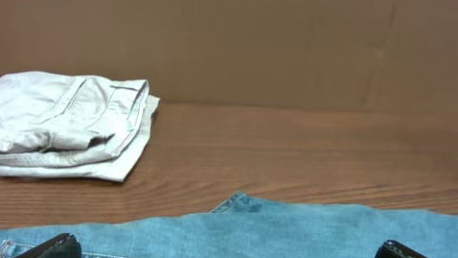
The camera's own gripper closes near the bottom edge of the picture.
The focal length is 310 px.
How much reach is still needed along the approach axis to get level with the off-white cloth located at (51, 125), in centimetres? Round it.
31
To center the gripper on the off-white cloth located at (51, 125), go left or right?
left
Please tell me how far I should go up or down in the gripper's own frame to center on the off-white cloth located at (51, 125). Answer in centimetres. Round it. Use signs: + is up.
-9
